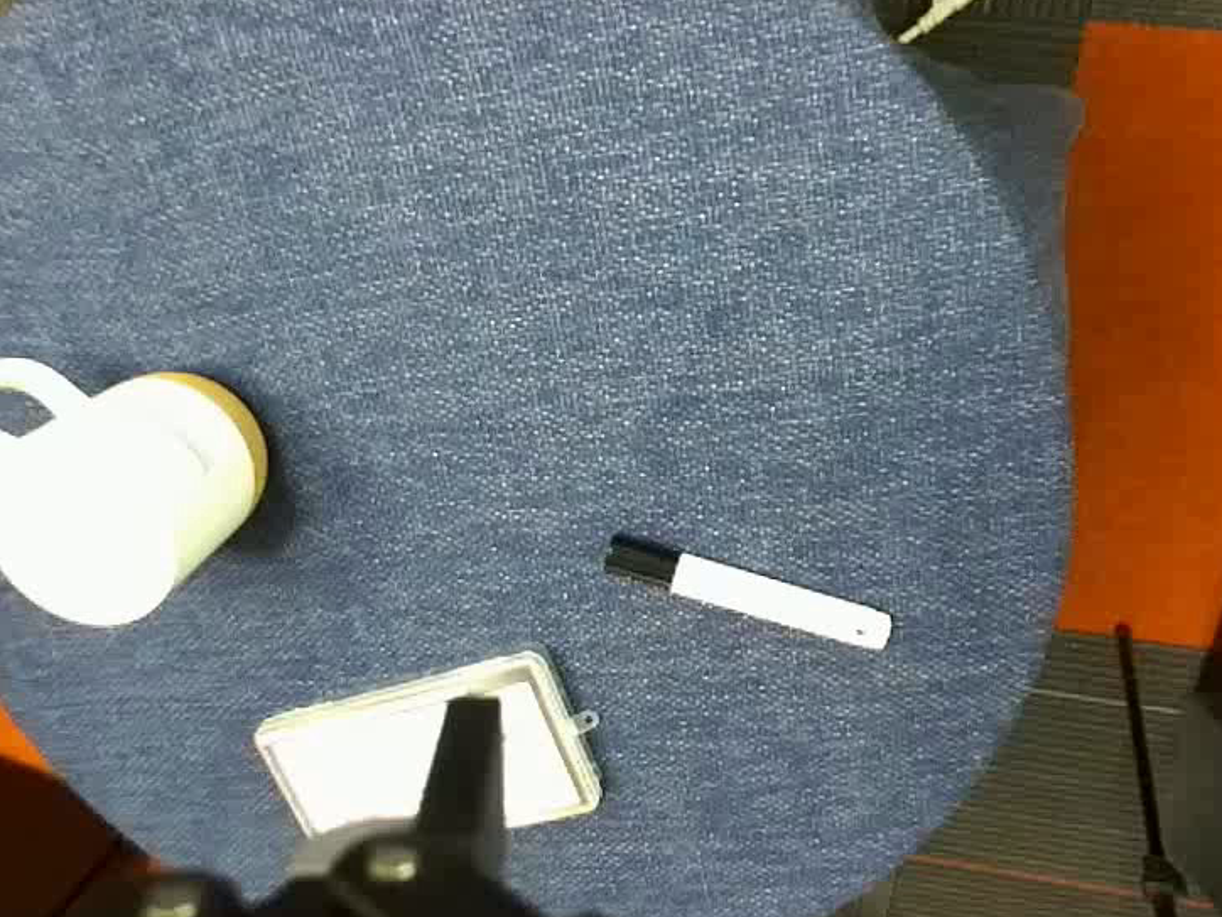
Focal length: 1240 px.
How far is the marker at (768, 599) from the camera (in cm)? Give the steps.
Physical size ≈ 14.3 cm
Opposite edges: (609, 552), (888, 635)
Apparent size = √((888 − 609)² + (635 − 552)²) = 291 px
Depth = focal length × physical size ÷ apparent size = 1240 × 14.3 ÷ 291 = 60.9 cm
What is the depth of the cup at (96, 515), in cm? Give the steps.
Physical size ≈ 10.3 cm
Opposite edges: (86, 623), (108, 389)
Apparent size = √((108 − 86)² + (623 − 389)²) = 235 px
Depth = focal length × physical size ÷ apparent size = 1240 × 10.3 ÷ 235 = 54.3 cm
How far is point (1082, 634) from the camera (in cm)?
148.7
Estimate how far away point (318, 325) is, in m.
0.579
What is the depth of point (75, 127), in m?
0.559
